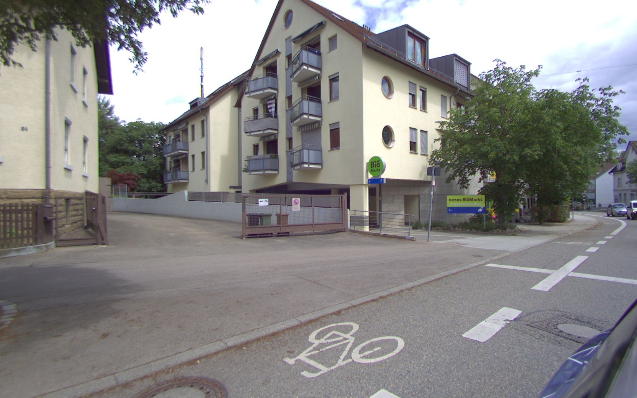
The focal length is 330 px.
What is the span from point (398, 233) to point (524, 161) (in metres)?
7.42

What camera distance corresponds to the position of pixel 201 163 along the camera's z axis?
29.9 m

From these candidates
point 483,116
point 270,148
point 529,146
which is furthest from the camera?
point 270,148

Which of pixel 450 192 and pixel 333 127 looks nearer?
pixel 333 127

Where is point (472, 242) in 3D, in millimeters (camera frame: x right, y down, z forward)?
(5991, 1743, 12494)

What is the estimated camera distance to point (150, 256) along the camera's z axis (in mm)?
8897

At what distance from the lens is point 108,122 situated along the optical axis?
130 feet

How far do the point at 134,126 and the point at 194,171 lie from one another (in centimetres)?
1078

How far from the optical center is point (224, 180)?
29039 millimetres

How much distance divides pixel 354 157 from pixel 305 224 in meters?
5.79

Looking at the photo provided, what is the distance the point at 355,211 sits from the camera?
18.0 meters

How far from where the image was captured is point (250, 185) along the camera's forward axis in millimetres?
26215

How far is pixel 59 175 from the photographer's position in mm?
10629

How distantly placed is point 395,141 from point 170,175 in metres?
23.9

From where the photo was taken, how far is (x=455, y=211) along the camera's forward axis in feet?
62.3

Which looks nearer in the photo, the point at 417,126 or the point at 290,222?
the point at 290,222

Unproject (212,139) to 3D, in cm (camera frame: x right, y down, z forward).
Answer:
(-882, -464, 2840)

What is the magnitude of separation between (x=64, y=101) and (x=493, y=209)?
863 inches

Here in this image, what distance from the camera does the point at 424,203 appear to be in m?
21.8

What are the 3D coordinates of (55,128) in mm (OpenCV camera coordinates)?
(-7980, -1986, 10142)

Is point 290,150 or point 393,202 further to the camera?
point 290,150

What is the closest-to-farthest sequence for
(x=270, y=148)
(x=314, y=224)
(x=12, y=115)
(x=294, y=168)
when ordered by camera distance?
(x=12, y=115)
(x=314, y=224)
(x=294, y=168)
(x=270, y=148)

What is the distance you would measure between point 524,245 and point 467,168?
1294 cm
